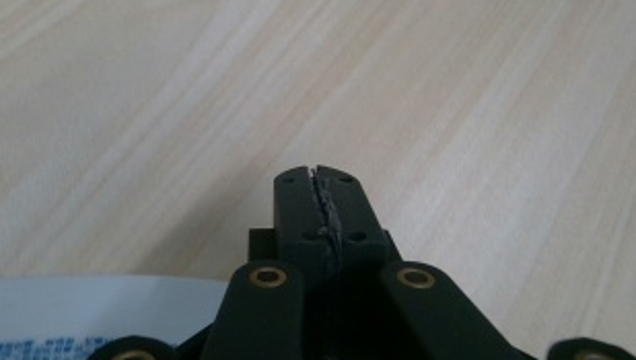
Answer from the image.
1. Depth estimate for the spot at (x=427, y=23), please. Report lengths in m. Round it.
0.16
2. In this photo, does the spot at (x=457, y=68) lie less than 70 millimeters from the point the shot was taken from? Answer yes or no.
no
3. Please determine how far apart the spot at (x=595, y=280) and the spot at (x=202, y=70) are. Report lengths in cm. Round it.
14
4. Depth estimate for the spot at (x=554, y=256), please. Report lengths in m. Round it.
0.15
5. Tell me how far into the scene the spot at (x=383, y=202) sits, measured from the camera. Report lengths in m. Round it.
0.14
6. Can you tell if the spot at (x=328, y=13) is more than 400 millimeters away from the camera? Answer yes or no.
no
